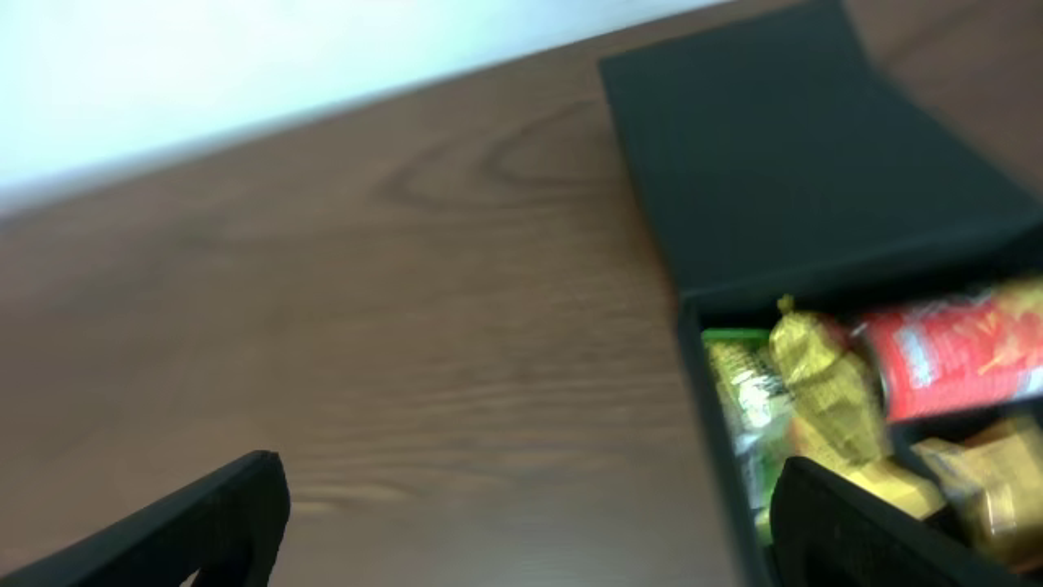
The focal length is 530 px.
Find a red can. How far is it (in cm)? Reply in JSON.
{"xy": [957, 344], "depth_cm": 27.2}
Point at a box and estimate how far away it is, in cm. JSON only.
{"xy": [820, 201], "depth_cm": 32.4}
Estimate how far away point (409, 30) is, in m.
0.451
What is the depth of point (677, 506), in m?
0.350
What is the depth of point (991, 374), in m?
0.269
